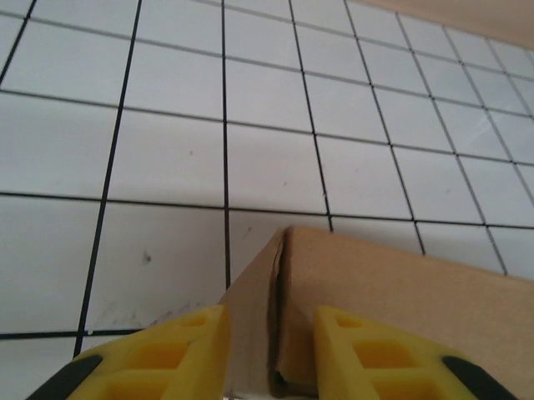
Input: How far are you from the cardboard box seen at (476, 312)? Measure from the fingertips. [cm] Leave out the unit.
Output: 7.8
